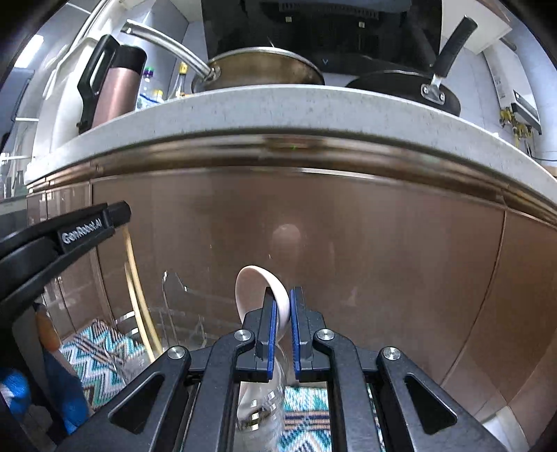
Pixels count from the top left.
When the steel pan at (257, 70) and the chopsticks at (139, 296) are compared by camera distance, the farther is the steel pan.
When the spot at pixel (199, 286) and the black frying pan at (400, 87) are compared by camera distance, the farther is the black frying pan at (400, 87).
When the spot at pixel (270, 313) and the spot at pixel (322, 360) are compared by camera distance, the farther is the spot at pixel (270, 313).
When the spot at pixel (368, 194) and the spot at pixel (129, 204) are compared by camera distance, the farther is the spot at pixel (129, 204).
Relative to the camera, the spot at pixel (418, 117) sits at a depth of 145 millimetres.
